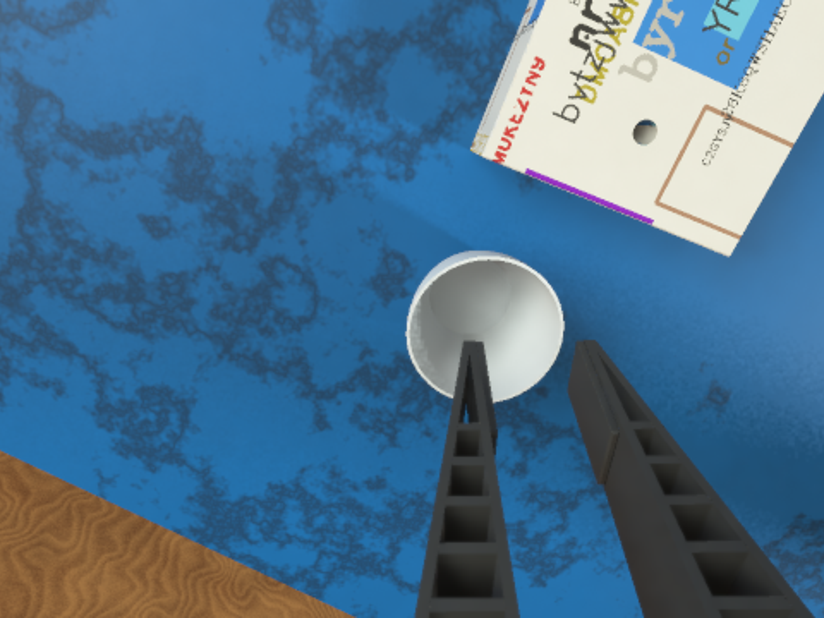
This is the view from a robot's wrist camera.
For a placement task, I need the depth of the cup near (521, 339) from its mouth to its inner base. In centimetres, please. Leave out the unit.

3.8

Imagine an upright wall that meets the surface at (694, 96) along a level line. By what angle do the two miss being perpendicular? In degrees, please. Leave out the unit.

0

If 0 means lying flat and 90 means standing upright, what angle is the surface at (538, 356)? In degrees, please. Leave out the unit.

83

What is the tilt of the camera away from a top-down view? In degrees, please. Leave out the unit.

19

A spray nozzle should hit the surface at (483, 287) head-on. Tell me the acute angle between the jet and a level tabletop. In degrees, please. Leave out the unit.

90

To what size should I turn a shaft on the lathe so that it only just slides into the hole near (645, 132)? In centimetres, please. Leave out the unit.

0.8

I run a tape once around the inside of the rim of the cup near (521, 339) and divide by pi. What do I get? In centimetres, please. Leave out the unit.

4.8

